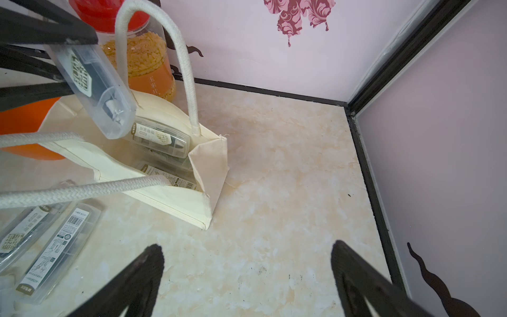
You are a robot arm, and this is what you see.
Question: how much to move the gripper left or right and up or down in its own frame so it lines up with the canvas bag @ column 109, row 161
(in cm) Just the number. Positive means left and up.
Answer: (17.8, -2.3)

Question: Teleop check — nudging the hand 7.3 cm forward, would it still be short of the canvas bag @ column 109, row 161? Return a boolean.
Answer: True

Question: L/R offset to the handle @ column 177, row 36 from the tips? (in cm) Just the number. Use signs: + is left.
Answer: 7.2

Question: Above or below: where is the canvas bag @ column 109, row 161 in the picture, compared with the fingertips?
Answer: Above

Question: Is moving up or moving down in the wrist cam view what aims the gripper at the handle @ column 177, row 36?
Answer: up

